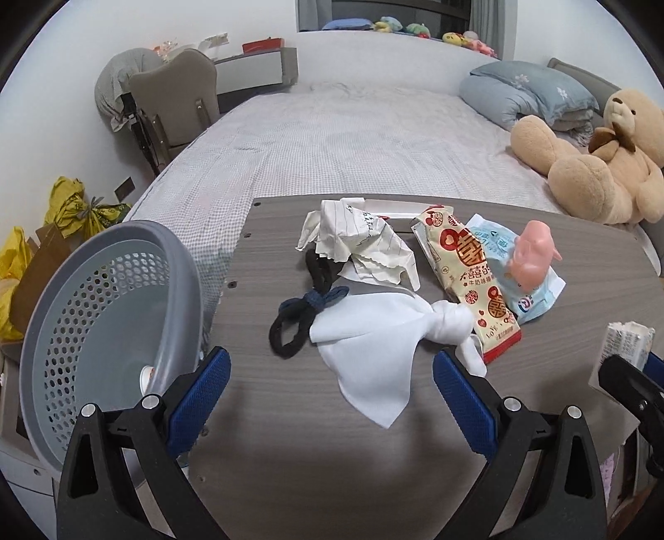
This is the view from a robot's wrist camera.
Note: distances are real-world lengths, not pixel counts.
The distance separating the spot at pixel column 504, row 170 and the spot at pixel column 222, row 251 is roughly 72 cm.
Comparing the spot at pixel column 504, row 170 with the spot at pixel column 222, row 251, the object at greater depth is the spot at pixel column 504, row 170.
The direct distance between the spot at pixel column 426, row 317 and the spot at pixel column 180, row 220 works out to 44 cm.
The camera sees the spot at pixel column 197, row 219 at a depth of 40 cm.
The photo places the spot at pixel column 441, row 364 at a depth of 10 cm.
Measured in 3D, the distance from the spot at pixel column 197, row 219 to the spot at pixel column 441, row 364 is 44 cm.
